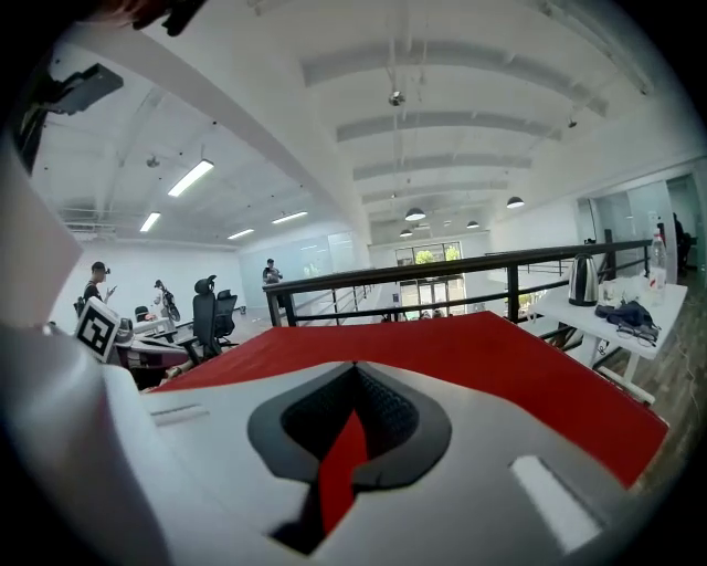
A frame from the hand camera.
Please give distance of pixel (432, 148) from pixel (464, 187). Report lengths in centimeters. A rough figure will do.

204 cm

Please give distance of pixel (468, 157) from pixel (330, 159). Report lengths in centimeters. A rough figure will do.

386 cm

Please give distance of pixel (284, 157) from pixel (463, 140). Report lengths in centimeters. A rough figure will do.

417 cm

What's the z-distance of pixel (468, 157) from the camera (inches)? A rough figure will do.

134 in

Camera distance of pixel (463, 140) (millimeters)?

2822 mm

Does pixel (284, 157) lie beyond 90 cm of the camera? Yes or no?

yes

